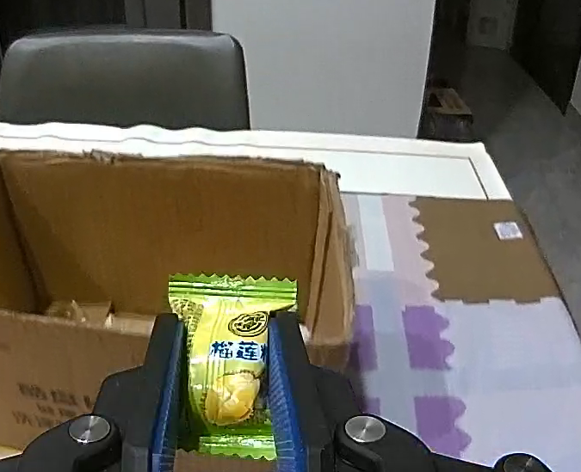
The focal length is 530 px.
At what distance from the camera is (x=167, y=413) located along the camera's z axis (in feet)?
0.270

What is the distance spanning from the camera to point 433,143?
0.679m

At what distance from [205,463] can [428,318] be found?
229 millimetres

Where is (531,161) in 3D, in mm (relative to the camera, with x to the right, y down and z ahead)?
(1058, -301, 2137)

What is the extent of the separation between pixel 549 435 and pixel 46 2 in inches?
145.15

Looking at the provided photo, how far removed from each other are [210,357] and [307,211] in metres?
0.242

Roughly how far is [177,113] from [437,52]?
2832 millimetres

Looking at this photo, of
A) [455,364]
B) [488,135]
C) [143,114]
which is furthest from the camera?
[488,135]

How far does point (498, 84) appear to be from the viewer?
281.0cm

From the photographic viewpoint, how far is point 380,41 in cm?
134.5

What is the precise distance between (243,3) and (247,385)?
134.2 centimetres

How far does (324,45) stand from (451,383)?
1153mm

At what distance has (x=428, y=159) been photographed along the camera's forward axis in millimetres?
648

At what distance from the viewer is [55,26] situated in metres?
3.158

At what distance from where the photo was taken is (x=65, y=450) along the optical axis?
0.223 ft

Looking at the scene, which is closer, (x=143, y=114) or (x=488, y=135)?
(x=143, y=114)

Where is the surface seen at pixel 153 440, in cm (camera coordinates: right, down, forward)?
(-2.0, 3.2, 7.5)

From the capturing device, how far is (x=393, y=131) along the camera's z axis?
1.517 m

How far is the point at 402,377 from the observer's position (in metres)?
0.387

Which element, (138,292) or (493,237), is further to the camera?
(493,237)

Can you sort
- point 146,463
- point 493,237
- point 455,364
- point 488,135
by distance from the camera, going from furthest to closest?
point 488,135, point 493,237, point 455,364, point 146,463

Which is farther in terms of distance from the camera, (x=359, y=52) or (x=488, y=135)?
(x=488, y=135)

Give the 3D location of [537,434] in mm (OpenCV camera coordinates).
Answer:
(185, 148, 344)
